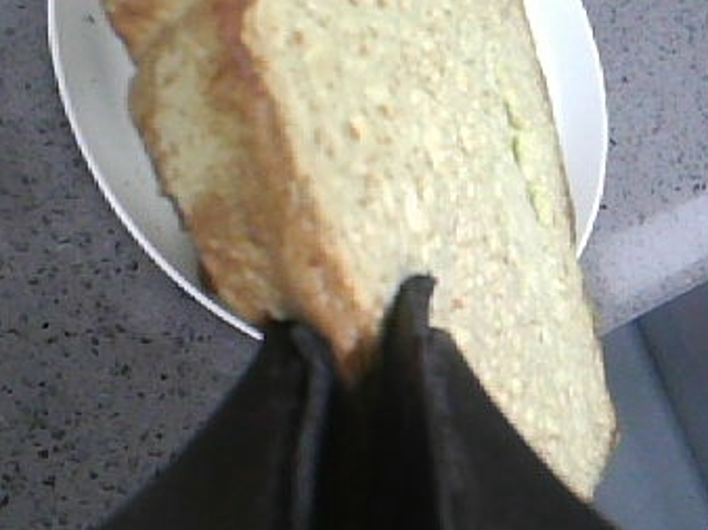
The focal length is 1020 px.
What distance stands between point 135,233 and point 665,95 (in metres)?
0.23

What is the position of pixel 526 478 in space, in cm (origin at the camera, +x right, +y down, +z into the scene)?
(1.5, 1.8, 8.8)

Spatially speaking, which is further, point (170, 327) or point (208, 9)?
point (170, 327)

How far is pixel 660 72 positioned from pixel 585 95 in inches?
2.58

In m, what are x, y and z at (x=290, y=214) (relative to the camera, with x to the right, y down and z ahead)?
(-0.007, -0.006, 0.113)

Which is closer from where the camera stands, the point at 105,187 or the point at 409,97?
the point at 409,97

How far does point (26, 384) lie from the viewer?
9.79 inches

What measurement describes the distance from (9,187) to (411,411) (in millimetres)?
180

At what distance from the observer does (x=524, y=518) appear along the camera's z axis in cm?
8.1

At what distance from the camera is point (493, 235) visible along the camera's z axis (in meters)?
0.15

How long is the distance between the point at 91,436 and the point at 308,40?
16.3 centimetres

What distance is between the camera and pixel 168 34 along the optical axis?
0.12m

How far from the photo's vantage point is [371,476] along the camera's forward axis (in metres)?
0.12

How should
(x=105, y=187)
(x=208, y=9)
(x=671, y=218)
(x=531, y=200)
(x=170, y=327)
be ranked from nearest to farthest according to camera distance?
1. (x=208, y=9)
2. (x=531, y=200)
3. (x=105, y=187)
4. (x=170, y=327)
5. (x=671, y=218)

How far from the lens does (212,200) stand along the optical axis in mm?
117

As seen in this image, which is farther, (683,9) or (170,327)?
(683,9)

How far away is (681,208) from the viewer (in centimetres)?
37.8

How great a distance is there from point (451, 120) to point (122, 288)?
5.68 inches

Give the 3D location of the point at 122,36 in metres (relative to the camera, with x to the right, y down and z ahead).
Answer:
(-0.027, -0.027, 0.120)

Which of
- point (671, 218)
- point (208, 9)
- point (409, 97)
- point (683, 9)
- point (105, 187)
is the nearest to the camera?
point (208, 9)

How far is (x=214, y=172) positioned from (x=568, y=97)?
0.25 metres

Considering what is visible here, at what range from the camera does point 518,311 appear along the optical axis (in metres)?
0.15

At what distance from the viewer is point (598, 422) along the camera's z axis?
0.17 meters
